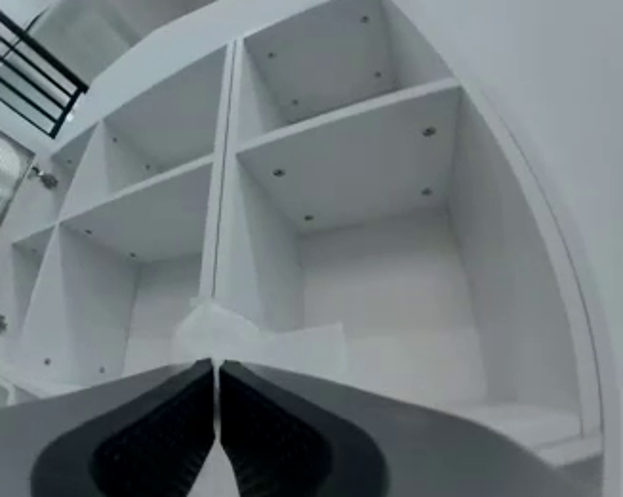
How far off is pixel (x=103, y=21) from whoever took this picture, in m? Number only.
2.524
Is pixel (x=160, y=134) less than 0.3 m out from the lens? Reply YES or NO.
NO
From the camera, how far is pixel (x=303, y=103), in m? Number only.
0.625
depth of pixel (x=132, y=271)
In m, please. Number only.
0.627
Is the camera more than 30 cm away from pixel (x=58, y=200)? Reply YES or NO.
YES
